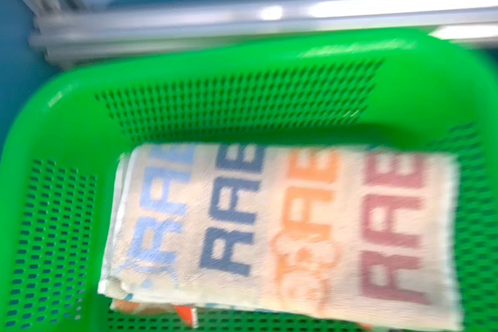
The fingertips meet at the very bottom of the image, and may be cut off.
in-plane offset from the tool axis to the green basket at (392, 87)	129 mm right; 37 mm up
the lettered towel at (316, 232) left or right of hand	Right
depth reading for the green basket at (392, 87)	232 mm
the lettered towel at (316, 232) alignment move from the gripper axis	66 mm right; 61 mm down
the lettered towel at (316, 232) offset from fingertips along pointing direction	121 mm
